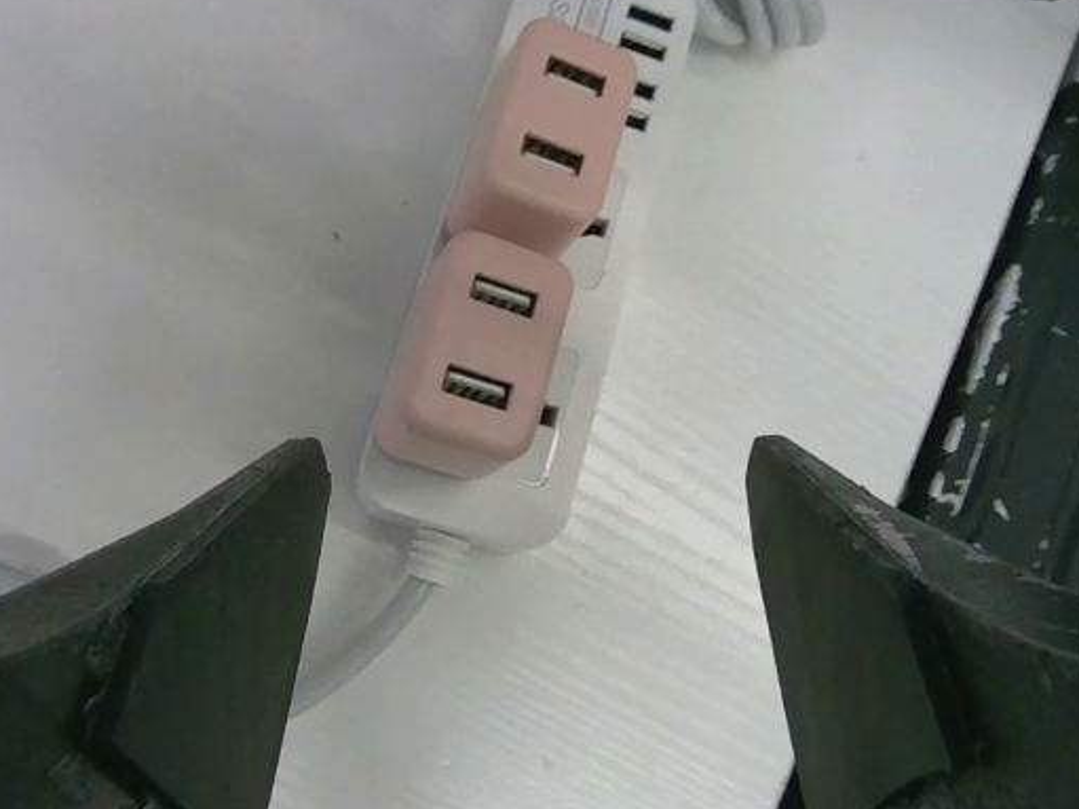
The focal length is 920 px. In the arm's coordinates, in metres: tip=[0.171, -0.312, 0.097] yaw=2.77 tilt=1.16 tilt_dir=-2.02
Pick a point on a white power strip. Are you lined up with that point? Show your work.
White power strip: pixel (505, 510)
Going straight down, the gripper lands at: (515, 476)
Offset right in the picture ≈ 0.003 m
Offset up in the picture ≈ -0.003 m
Picture right, in the arm's axes = (cos(yaw), sin(yaw)) = (cos(2.77), sin(2.77)) = (-0.932, 0.363)
Picture up, in the arm's axes = (-sin(yaw), cos(yaw)) = (-0.363, -0.932)
Move = offset right · picture right + offset up · picture up = 0.003 · (-0.932, 0.363) + (-0.003) · (-0.363, -0.932) = (-0.002, 0.004) m
New position = tip + move = (0.171, -0.312) + (-0.002, 0.004) = (0.169, -0.308) m
Distance to move = √((-0.002)² + 0.004²) = 0.004 m
Lined up (within 0.02 m)? 0.004 < 0.02, so yes
